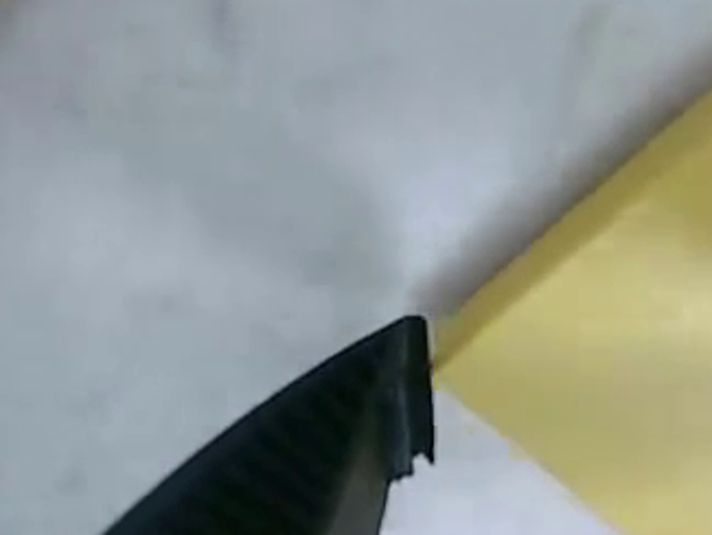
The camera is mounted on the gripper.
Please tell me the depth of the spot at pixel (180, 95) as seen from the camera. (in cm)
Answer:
12.2cm
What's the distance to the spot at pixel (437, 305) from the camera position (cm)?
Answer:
13.0cm
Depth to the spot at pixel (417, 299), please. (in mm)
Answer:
130mm
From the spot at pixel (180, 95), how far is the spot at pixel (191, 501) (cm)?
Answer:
4.9cm
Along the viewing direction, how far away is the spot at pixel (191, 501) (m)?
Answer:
0.100m
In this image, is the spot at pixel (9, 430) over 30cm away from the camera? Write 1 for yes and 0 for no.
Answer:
0
